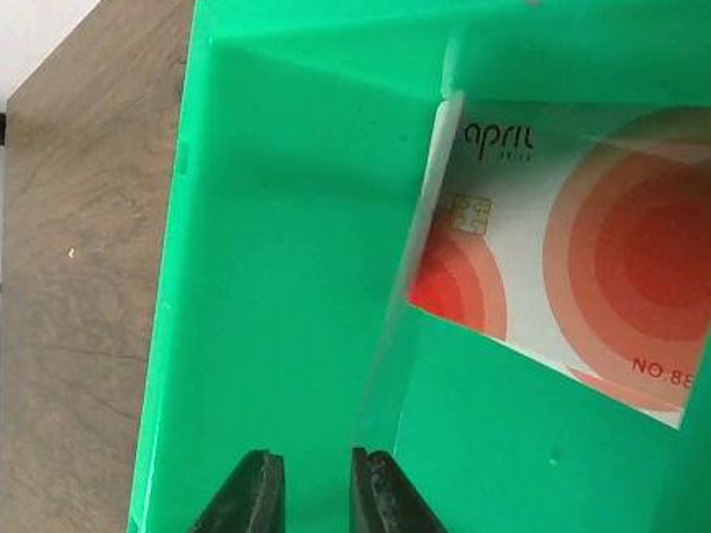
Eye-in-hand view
Of the spot at pixel x=262, y=284 and the spot at pixel x=674, y=136, the lower depth value goes to the spot at pixel x=674, y=136.
Taking depth into account, the spot at pixel x=243, y=243 and the spot at pixel x=703, y=322 are 9.2 centimeters apart.
In this image, the depth of the spot at pixel x=243, y=243 is roughly 14.3 centimeters.
The z-distance from the camera to the spot at pixel x=547, y=525 is 15.3 centimeters.
Between the spot at pixel x=616, y=451 and the spot at pixel x=262, y=284, the distance is 8.6 centimeters.
